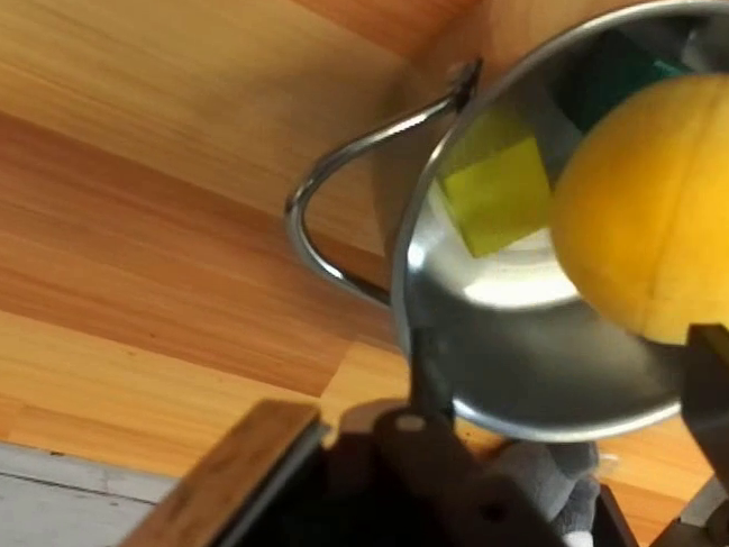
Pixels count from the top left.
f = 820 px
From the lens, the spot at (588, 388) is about 254mm away.
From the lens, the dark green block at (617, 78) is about 232mm away.
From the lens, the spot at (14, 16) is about 222mm away.
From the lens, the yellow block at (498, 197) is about 236mm away.
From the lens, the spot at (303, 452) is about 115mm away.
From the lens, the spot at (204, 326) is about 281mm away.
